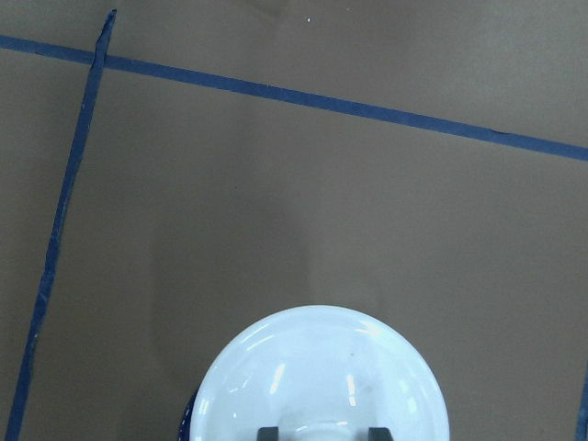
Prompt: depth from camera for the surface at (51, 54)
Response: About 12.6 inches

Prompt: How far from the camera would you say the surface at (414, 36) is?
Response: About 12.6 inches

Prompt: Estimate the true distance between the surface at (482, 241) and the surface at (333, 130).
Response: About 5.3 inches

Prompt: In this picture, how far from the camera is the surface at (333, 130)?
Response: About 12.4 inches

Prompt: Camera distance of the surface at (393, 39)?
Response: About 12.6 inches

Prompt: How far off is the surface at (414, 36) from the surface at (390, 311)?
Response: About 8.1 inches

